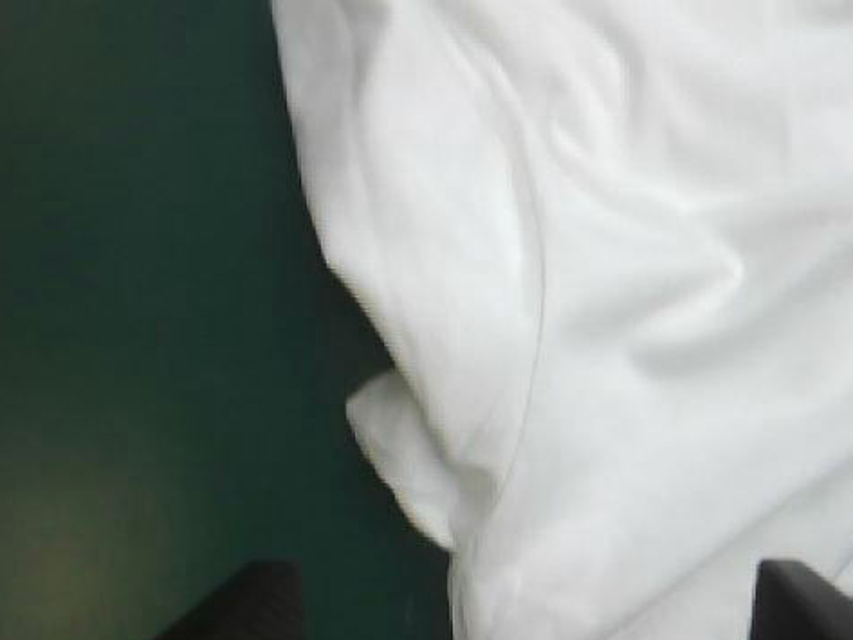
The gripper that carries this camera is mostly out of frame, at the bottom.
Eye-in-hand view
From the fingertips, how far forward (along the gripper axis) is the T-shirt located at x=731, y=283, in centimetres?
20
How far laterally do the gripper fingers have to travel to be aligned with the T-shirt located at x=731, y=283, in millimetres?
right by 73
